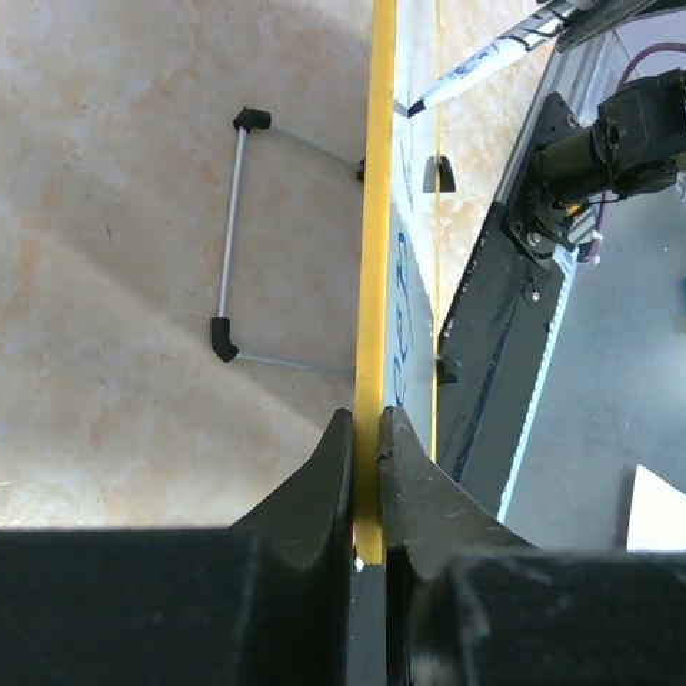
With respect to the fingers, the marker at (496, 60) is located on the right.
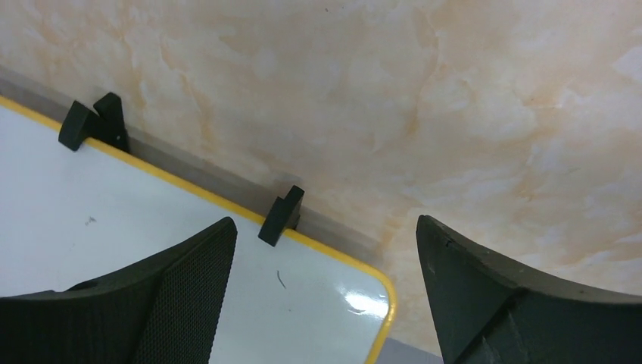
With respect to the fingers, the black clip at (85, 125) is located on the left.
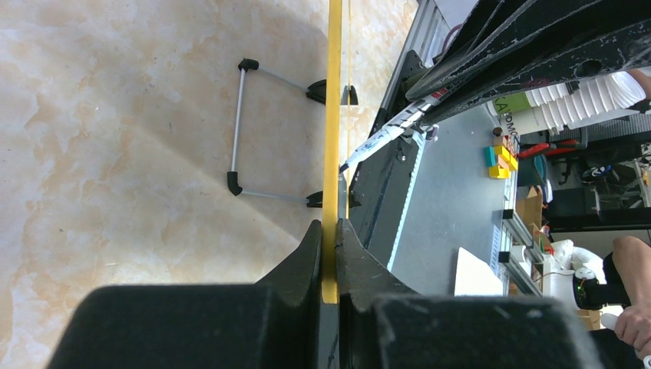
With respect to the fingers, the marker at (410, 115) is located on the right.
